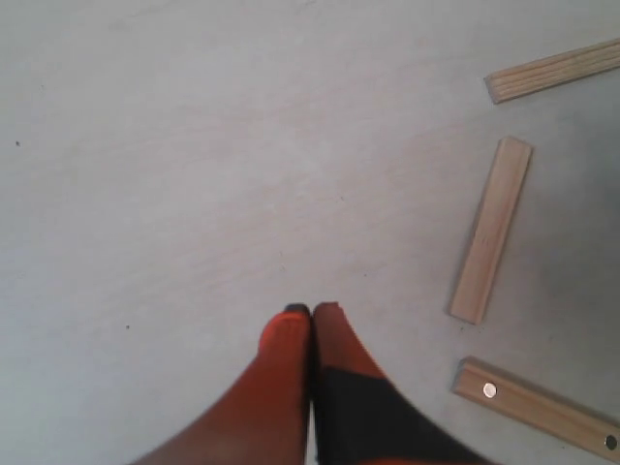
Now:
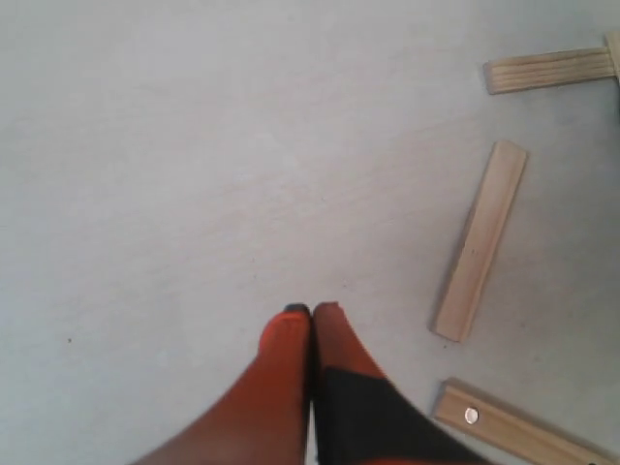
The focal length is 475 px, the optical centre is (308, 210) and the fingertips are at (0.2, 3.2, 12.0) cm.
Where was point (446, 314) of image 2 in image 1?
[460, 298]
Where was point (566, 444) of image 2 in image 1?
[584, 417]
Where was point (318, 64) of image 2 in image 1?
[332, 79]
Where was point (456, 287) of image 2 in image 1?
[469, 273]
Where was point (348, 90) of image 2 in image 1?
[360, 101]
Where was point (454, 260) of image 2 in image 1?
[467, 248]
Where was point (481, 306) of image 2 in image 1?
[495, 290]
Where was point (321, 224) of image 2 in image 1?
[340, 220]
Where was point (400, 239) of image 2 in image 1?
[415, 231]
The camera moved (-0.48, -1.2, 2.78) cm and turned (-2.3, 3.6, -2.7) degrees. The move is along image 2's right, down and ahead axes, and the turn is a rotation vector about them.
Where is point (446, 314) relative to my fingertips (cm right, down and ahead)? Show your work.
Match in image 1: (460, 298)
Lens distortion: small
With the camera's turn undone = (460, 298) rotated by (2.3, -3.6, 2.7) degrees = (423, 283)
Parallax in y = 283 - 314 = -31 px
Pixels from centre = 283 - 210 = 73 px
Depth = (focal length × move down - pixels from centre × move ahead) / parallax = (475 × (-1.2) - 73 × 2.78) / (-31) = (-570 - 202.94) / (-31) = -772.94 / (-31) = 24.9 cm
Right of the camera = (x - centre x) × depth / focal length = (446 - 308) × 24.9 / 475 = 7.2 cm
Down from the camera = (y - centre y) × depth / focal length = (314 - 210) × 24.9 / 475 = 5.5 cm
Offset = (right, down, depth) - fingertips = (7.2, 5.5, 24.9) - (0.2, 3.2, 12.0) = (7.0, 2.3, 12.9) cm
Between the fingers? no
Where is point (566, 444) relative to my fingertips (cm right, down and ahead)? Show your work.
Match in image 1: (584, 417)
Lens distortion: small
With the camera's turn undone = (584, 417) rotated by (2.3, -3.6, 2.7) degrees = (532, 400)
Parallax in y = 400 - 444 = -44 px
Pixels from centre = 400 - 210 = 190 px
Depth = (focal length × move down - pixels from centre × move ahead) / parallax = (475 × (-1.2) - 190 × 2.78) / (-44) = (-570 - 528.2) / (-44) = -1098.2 / (-44) = 25.0 cm
Right of the camera ≈ 13.4 cm
Down from the camera ≈ 12.1 cm
Offset = (right, down, depth) - fingertips = (13.4, 12.1, 25.0) - (0.2, 3.2, 12.0) = (13.2, 8.9, 13.0) cm
Between the fingers? no
